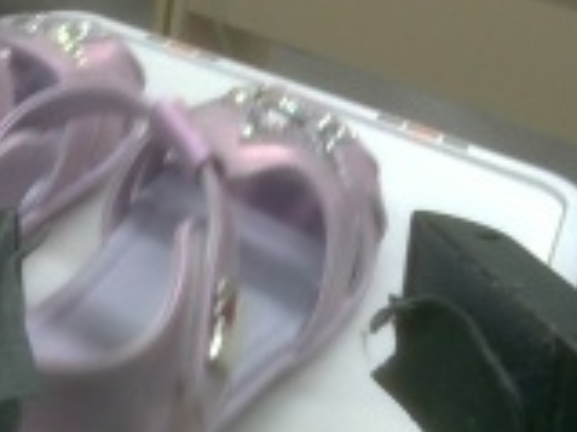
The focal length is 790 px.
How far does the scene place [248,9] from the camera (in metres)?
1.69

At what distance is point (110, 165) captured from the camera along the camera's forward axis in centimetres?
24.3

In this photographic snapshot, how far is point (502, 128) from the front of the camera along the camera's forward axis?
2324 mm

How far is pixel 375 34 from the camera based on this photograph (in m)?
1.60

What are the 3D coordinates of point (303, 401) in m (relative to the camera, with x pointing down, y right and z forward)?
(0.045, 0.003, 0.195)

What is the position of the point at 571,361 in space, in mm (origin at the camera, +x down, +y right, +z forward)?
(13, 25, 77)

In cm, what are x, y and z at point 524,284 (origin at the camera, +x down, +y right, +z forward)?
(0.7, 2.4, 8.8)

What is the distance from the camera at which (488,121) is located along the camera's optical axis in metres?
2.36

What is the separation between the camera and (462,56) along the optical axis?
1555 mm

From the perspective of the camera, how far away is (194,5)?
1.74 meters

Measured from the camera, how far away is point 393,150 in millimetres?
309

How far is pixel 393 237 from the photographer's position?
265mm
